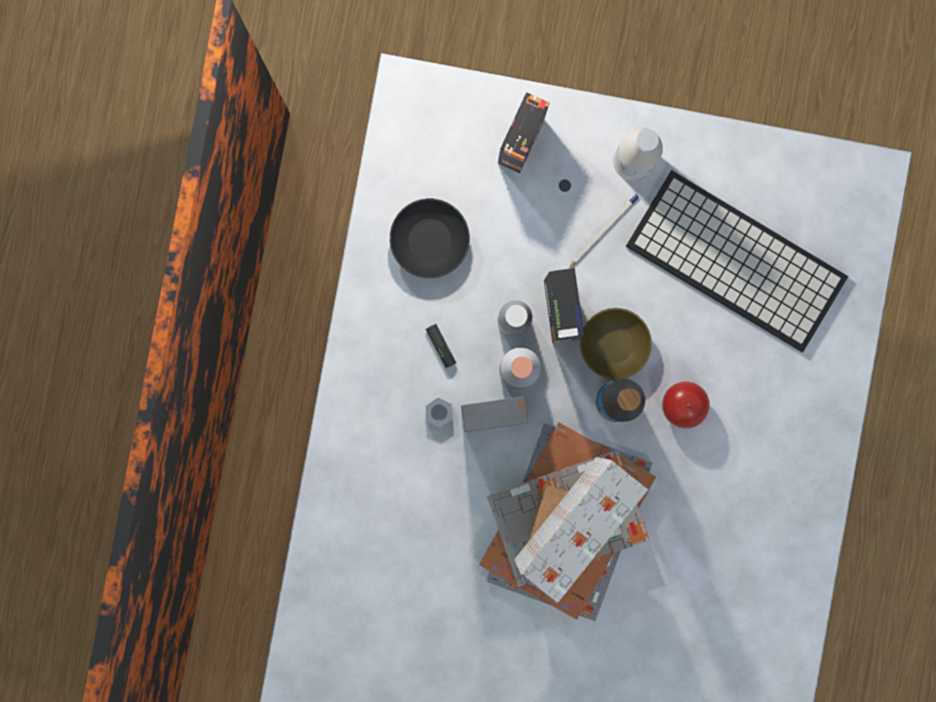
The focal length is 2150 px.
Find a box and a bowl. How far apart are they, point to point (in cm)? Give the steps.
Box: pixel (564, 305), depth ≈ 294.8 cm
Bowl: pixel (429, 238), depth ≈ 313.1 cm
Offset in the image plane ≈ 21.4 cm
Depth offset = 313.1 − 294.8 = 18.3 cm
Straight-line distance = √(offset in the image plane² + depth offset²) = √(21.4² + 18.3²) = 28.2 cm
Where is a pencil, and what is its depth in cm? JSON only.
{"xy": [604, 229], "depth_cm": 313.0}
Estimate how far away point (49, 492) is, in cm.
404.6
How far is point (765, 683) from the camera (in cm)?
311.5
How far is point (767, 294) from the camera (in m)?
3.12
